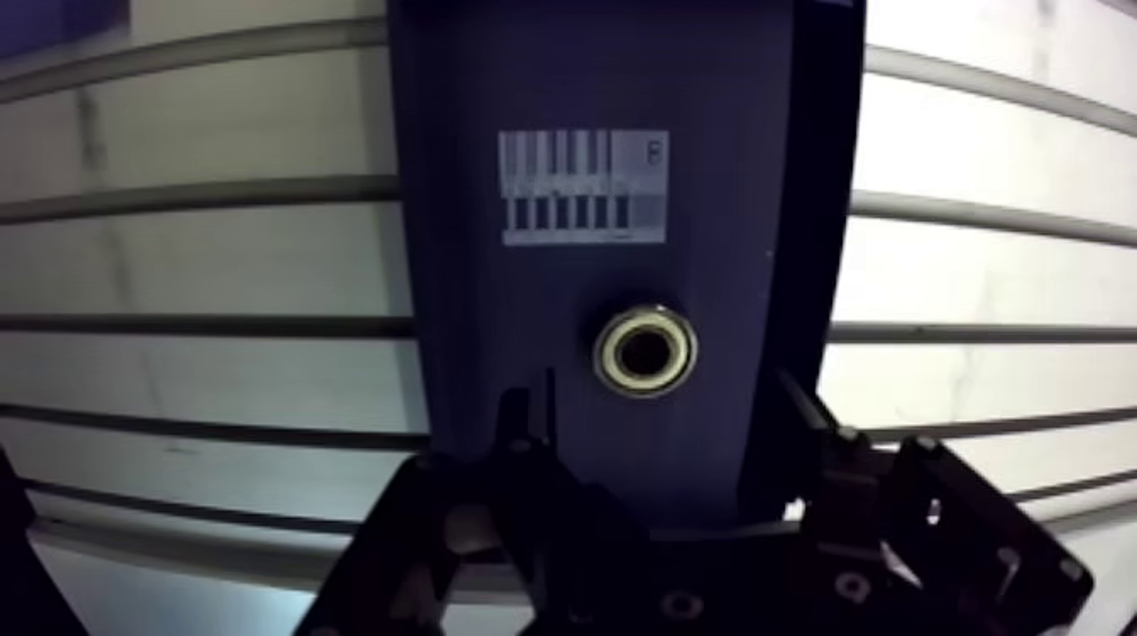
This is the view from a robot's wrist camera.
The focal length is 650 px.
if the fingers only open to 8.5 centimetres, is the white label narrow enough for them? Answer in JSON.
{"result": true}

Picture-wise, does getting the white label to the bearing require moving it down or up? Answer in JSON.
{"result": "down"}

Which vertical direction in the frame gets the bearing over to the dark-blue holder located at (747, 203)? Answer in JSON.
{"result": "up"}

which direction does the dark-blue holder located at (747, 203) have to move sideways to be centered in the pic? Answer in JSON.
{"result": "left"}

